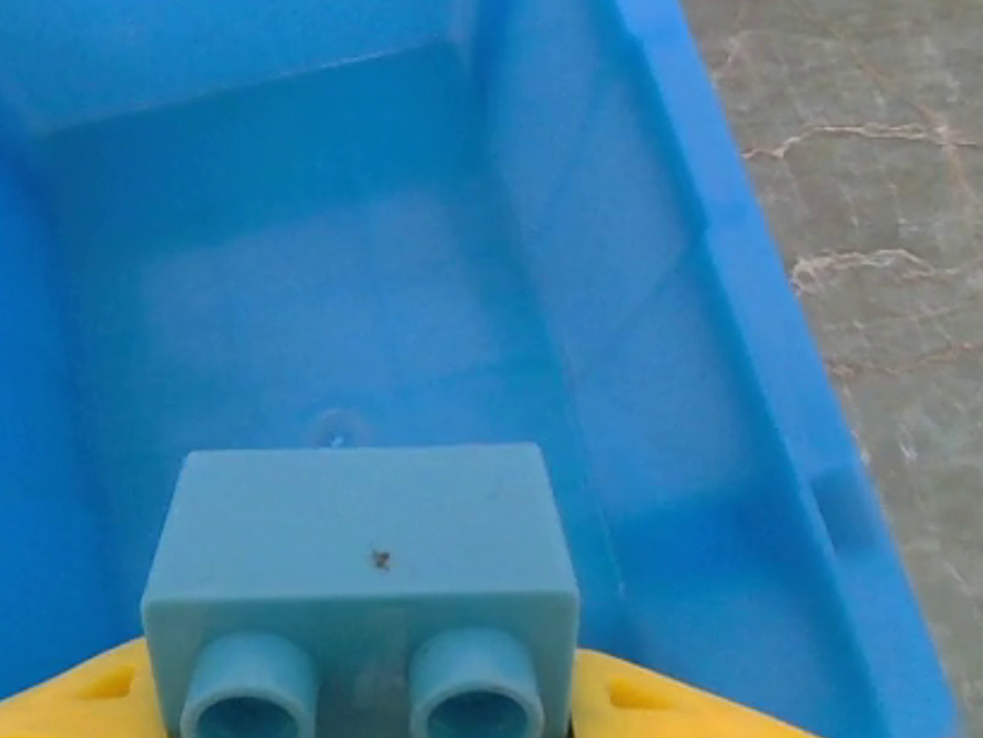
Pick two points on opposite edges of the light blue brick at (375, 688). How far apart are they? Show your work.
Actual span ≈ 3.0 cm
Opposite edges: (159, 694), (568, 684)
Apparent span = √((568 − 159)² + (694 − 684)²) = 409 px
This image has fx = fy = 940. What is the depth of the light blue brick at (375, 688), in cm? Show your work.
Depth = focal length × actual span / apparent span = 940 × 3.0 / 409 = 6.9 cm
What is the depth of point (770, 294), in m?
0.148
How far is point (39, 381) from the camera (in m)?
0.222
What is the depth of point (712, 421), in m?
0.167
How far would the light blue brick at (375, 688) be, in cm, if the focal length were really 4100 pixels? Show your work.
Depth = focal length × actual span / apparent span = 4100 × 3.0 / 409 = 30.1 cm
